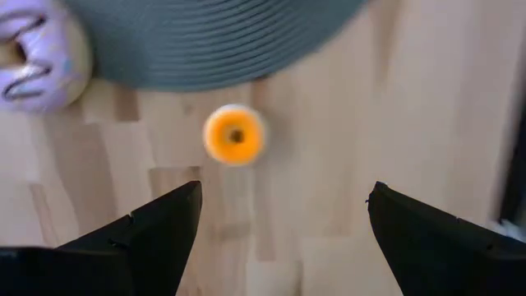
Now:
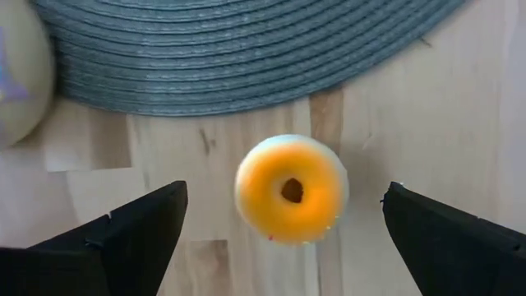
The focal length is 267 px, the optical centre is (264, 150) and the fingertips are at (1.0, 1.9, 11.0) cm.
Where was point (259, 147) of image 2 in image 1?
[219, 110]
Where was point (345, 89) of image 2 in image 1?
[270, 78]
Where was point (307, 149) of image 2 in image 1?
[246, 114]
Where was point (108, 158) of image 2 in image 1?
[125, 115]
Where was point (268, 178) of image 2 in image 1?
[224, 129]
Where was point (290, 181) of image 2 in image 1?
[236, 131]
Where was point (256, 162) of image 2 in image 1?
[217, 119]
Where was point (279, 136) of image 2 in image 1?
[230, 105]
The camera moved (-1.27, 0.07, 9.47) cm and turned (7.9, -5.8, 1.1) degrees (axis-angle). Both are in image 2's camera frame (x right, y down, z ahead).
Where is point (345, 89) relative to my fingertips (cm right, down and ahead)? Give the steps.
Same point in image 1: (270, 78)
Lens distortion: small
Corrected for the turn = (270, 78) rotated by (-7.9, 5.8, -1.1) degrees = (296, 116)
Shift in x = 296 - 345 = -49 px
Pixels from centre = 296 - 264 = 32 px
Depth = (focal length * move right - pixels from centre * move ahead) / shift = (267 * (-1.27) - 32 * 9.47) / (-49) = (-339.09 - 303.04) / (-49) = -642.13 / (-49) = 13.1 cm
Right of the camera = (x - centre x) * depth / focal length = (345 - 264) * 13.1 / 267 = 4.0 cm
Down from the camera = (y - centre y) * depth / focal length = (89 - 150) * 13.1 / 267 = -3.0 cm
From the fingertips = (right, down, depth) - fingertips = (4.0, -3.0, 13.1) - (1.0, 1.9, 11.0) = (3.0, -4.9, 2.1) cm
Between the fingers? no
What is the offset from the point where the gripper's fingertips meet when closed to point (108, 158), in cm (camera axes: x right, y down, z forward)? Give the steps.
Same point in image 1: (125, 115)
Lens distortion: small
Corrected for the turn = (125, 115) rotated by (-7.9, 5.8, -1.1) degrees = (158, 155)
Shift in x = 158 - 108 = 50 px
Pixels from centre = 158 - 264 = -106 px
Depth = (focal length * move right - pixels from centre * move ahead) / shift = (267 * (-1.27) - (-106) * 9.47) / 50 = (-339.09 - (-1003.82)) / 50 = 664.73 / 50 = 13.3 cm
Right of the camera = (x - centre x) * depth / focal length = (108 - 264) * 13.3 / 267 = -7.8 cm
Down from the camera = (y - centre y) * depth / focal length = (158 - 150) * 13.3 / 267 = 0.4 cm
From the fingertips = (right, down, depth) - fingertips = (-7.8, 0.4, 13.3) - (1.0, 1.9, 11.0) = (-8.8, -1.5, 2.3) cm
Between the fingers? no
